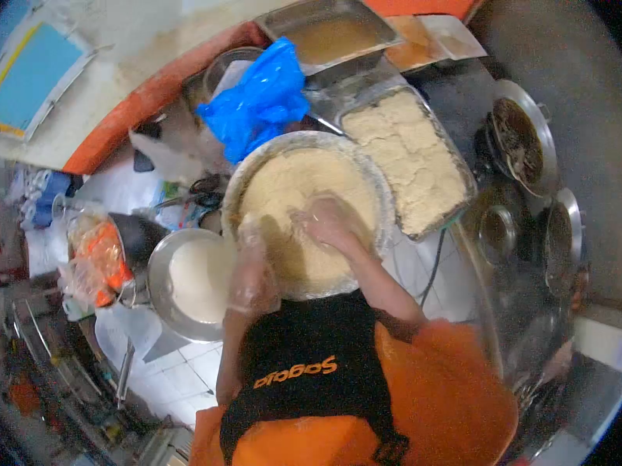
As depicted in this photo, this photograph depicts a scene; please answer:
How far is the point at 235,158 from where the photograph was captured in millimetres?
457

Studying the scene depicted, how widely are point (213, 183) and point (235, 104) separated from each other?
0.20m

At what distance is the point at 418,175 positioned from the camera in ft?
1.74

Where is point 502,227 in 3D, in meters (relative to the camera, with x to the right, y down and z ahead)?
(0.813, -0.016, 0.774)

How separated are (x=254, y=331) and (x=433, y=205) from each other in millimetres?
483

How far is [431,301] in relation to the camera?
151.2cm

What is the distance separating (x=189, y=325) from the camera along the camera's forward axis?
515 mm

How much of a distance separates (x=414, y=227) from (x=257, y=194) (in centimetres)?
37.7

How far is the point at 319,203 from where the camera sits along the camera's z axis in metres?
0.46

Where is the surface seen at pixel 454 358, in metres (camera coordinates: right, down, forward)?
(0.211, 0.184, 0.268)

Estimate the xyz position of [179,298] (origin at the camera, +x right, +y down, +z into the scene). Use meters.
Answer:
(-0.337, 0.172, 0.538)

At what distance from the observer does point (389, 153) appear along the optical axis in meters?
0.52

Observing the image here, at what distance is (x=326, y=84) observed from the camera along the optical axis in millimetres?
579

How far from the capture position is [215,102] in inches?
16.70

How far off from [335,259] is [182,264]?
375mm

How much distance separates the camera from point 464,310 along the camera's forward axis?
145.1 centimetres
